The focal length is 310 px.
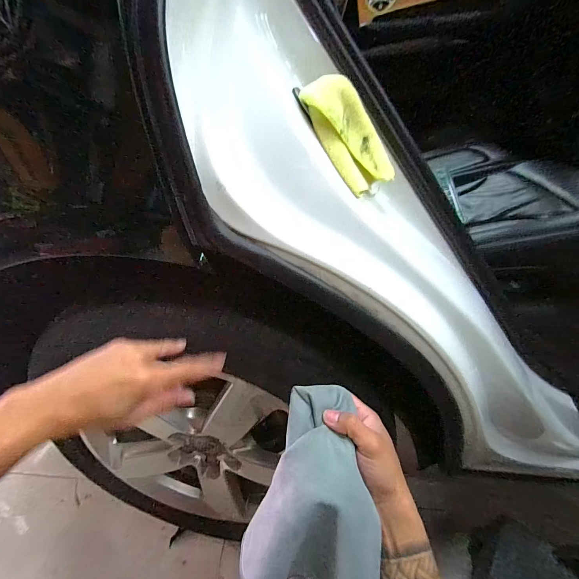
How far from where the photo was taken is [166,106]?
0.894ft

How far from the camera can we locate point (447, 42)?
1411mm

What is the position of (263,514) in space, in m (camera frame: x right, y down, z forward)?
(-0.026, 0.226, 0.312)

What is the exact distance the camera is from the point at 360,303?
34.2 centimetres

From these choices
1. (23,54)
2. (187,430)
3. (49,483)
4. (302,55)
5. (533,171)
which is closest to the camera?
(23,54)

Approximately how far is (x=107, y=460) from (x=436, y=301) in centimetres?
74.0

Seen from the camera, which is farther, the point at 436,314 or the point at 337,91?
the point at 436,314

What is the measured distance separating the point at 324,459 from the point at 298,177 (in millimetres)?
285

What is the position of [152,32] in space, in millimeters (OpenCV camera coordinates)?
(-112, -211, 256)

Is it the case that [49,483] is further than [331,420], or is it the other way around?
[49,483]

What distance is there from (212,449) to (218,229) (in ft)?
1.685

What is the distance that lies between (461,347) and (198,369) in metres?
0.320

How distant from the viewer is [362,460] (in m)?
0.306

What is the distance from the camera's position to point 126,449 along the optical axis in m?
0.685

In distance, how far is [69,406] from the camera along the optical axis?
0.255 m

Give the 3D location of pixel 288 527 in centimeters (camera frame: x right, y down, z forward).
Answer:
(-0.1, 21.8, 28.6)

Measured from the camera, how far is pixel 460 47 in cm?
138.7

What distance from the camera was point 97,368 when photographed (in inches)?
10.89

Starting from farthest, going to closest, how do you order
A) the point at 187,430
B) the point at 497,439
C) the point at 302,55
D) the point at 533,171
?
the point at 533,171 > the point at 187,430 > the point at 497,439 > the point at 302,55

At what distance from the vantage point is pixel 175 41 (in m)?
0.272

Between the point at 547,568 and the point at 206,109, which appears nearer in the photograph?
the point at 206,109

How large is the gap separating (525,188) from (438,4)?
1172 mm

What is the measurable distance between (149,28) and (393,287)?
33.9cm
